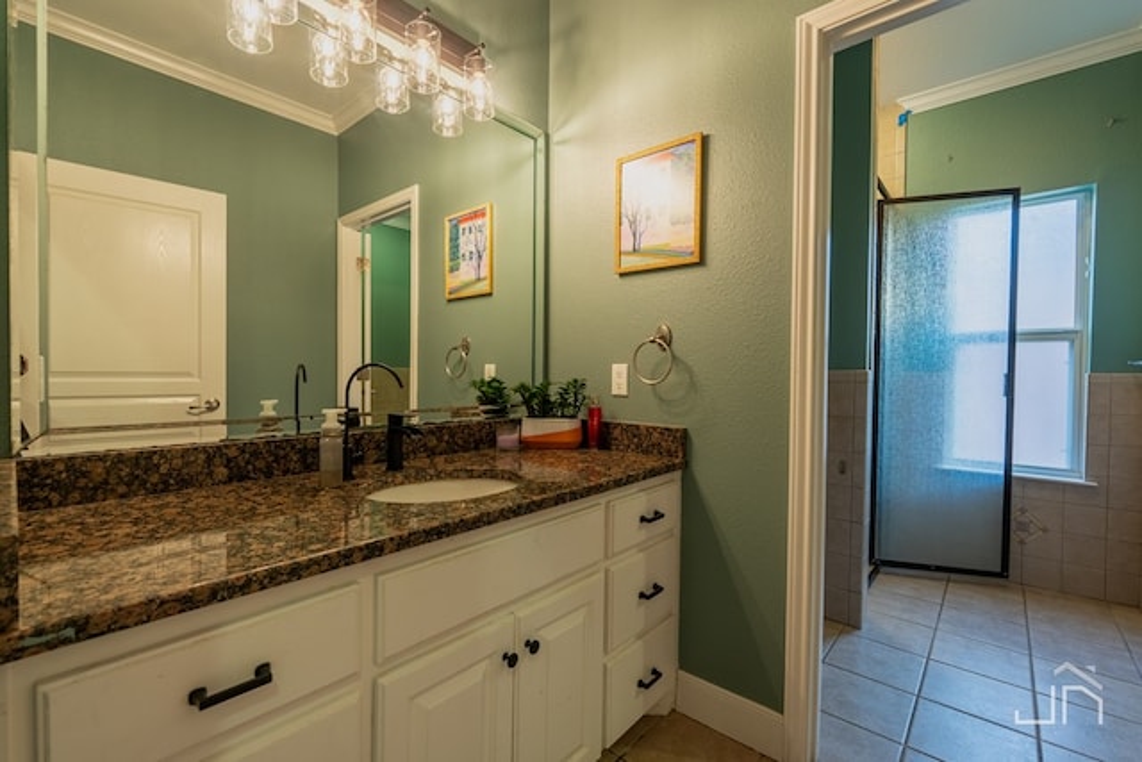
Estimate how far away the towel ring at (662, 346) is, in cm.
168.6
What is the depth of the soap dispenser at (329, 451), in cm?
118.5
